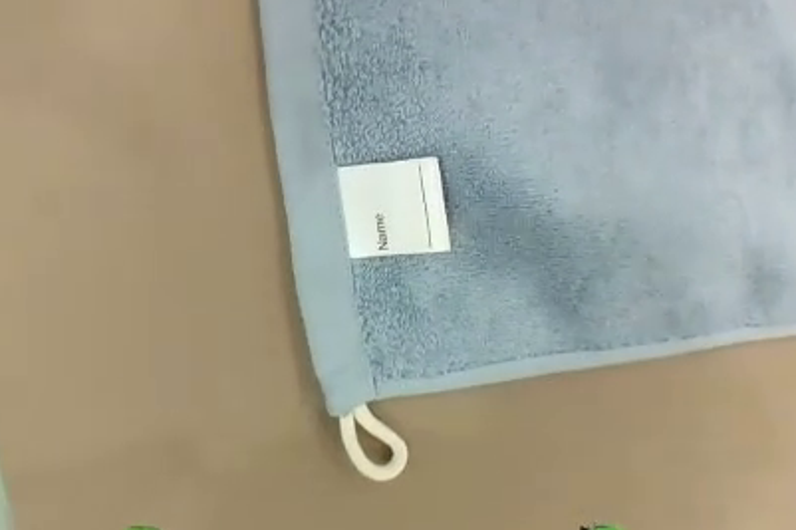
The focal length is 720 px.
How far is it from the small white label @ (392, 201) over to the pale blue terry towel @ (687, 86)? The distance from the small white label @ (392, 201) to the pale blue terry towel @ (687, 86) is 11.9 centimetres.
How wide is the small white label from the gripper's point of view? The real-world width of the small white label is close to 3.3 centimetres.
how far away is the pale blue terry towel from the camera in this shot From the viewpoint of this photo, the pale blue terry towel is 23.2 centimetres away.
